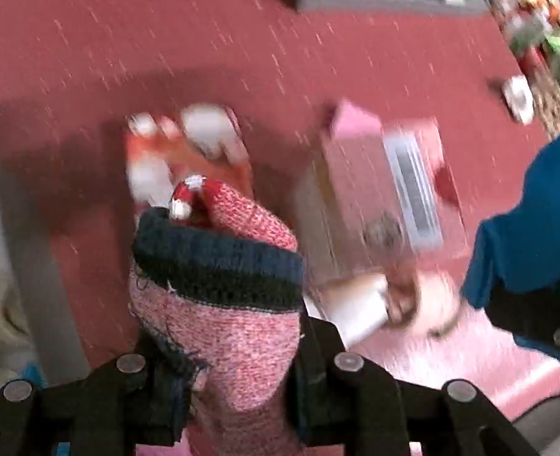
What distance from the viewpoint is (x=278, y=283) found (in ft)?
0.27

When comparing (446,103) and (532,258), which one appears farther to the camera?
(446,103)

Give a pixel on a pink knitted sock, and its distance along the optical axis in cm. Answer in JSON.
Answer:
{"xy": [228, 305], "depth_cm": 7.4}

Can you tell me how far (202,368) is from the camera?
0.07 meters

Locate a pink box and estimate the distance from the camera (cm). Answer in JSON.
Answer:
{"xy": [382, 175], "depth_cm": 18.8}

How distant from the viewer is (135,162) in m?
0.26

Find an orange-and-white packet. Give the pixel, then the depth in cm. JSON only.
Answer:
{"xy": [173, 152], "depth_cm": 25.9}

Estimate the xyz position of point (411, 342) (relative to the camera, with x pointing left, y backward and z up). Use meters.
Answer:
(-0.124, -0.328, -0.107)

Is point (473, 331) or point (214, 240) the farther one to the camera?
point (473, 331)

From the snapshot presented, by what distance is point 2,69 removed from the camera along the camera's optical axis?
1.018 ft

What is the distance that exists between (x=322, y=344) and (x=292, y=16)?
389 mm

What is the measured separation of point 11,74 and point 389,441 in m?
0.45

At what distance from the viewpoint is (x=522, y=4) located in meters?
0.64

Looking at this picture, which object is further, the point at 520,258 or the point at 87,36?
the point at 87,36

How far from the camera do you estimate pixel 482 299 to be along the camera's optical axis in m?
0.12

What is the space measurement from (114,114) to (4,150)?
0.12 meters

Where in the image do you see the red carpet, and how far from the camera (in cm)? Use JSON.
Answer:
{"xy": [186, 34], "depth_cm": 35.2}

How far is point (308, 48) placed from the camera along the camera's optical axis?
37.1 cm

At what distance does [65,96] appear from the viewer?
318 mm

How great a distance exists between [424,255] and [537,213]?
0.260 feet

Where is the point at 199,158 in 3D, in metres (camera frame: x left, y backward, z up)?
(0.057, -0.261, 0.050)
